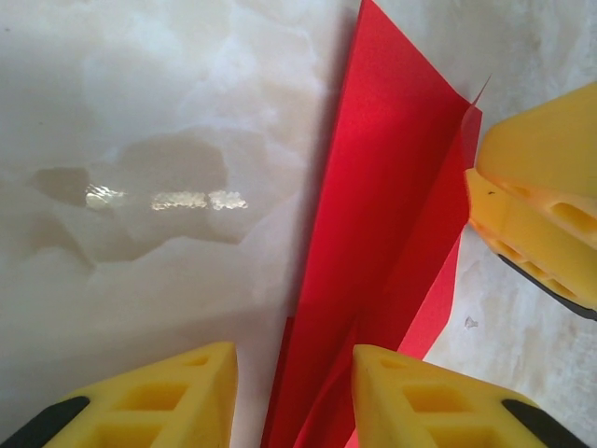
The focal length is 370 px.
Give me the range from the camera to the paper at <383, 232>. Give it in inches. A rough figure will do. about 5 in
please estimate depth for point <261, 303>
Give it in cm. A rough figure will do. about 10 cm
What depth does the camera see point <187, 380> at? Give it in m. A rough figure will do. about 0.07 m
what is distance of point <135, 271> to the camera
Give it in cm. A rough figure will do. about 8 cm
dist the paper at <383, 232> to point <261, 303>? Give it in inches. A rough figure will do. about 2 in
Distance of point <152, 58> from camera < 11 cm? yes
